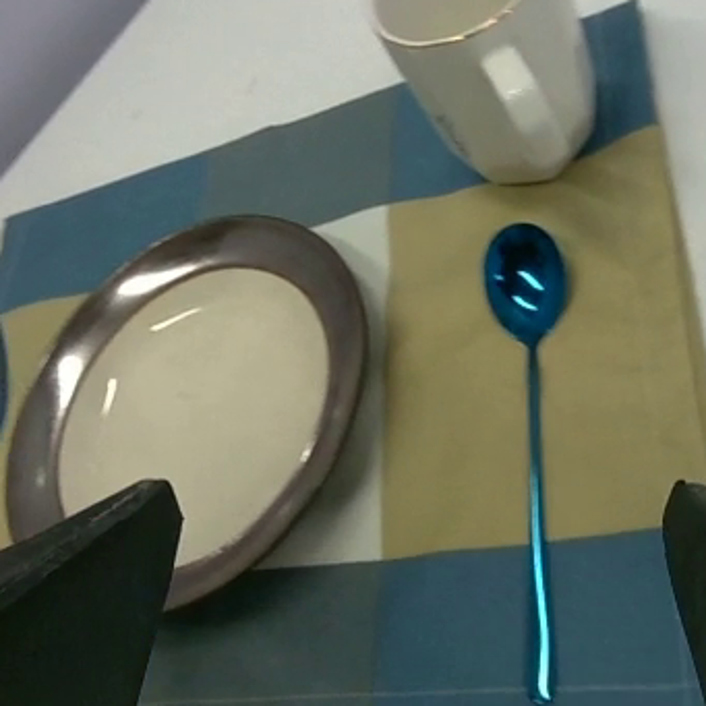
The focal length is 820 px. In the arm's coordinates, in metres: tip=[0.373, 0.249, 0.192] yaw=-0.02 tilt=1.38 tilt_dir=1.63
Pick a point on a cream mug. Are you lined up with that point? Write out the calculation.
Cream mug: at (485, 36)
Spot straight below the gripper: (618, 670)
Offset right in the image ≈ -0.004 m
Offset up in the image ≈ 0.223 m
Image right, in the arm's axes = (cos(yaw), sin(yaw)) = (cos(-0.02), sin(-0.02)) = (1.000, -0.020)
Image up, in the arm's axes = (-sin(yaw), cos(yaw)) = (0.020, 1.000)
Move = offset right × image right + offset up × image up = -0.004 × (1.000, -0.020) + 0.223 × (0.020, 1.000) = (0.000, 0.223) m
Goal = tip + move = (0.373, 0.249) + (0.000, 0.223) = (0.373, 0.472) m
Distance to move = √(0.000² + 0.223²) = 0.223 m
Lined up (within 0.02 m)? 0.223 ≥ 0.02, so no
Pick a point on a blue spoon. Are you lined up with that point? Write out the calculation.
Blue spoon: at (533, 471)
Spot straight below the gripper: (618, 670)
Offset right in the image ≈ -0.027 m
Offset up in the image ≈ 0.082 m
Image right, in the arm's axes = (cos(yaw), sin(yaw)) = (cos(-0.02), sin(-0.02)) = (1.000, -0.020)
Image up, in the arm's axes = (-sin(yaw), cos(yaw)) = (0.020, 1.000)
Move = offset right × image right + offset up × image up = -0.027 × (1.000, -0.020) + 0.082 × (0.020, 1.000) = (-0.025, 0.083) m
Goal = tip + move = (0.373, 0.249) + (-0.025, 0.083) = (0.348, 0.332) m
Distance to move = √((-0.025)² + 0.083²) = 0.087 m
Lined up (within 0.02 m)? 0.087 ≥ 0.02, so no
